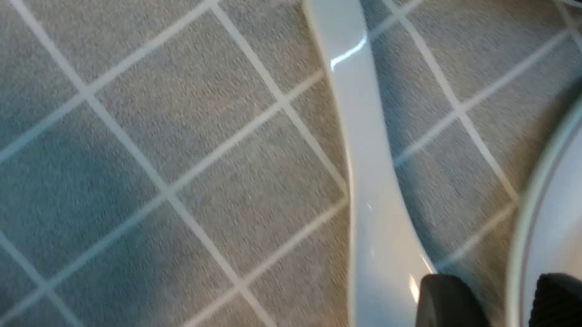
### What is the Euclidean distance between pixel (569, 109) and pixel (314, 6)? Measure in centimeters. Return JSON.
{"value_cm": 9.5}

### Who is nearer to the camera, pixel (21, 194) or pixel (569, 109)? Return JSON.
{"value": "pixel (21, 194)"}

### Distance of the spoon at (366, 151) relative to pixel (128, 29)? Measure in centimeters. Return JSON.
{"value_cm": 8.2}

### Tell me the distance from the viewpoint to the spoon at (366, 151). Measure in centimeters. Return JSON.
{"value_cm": 17.7}

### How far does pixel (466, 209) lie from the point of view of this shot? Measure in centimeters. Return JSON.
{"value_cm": 19.1}

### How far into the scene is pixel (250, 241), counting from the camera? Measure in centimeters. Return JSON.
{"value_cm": 17.8}

